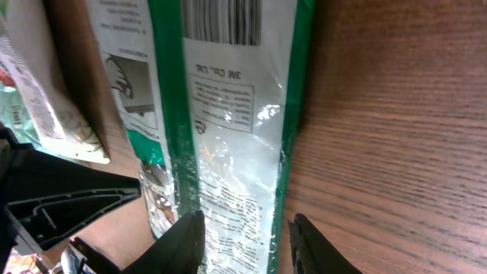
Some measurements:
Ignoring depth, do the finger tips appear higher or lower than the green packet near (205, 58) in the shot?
lower

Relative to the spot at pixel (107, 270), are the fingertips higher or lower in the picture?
higher

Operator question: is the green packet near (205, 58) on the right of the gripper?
no

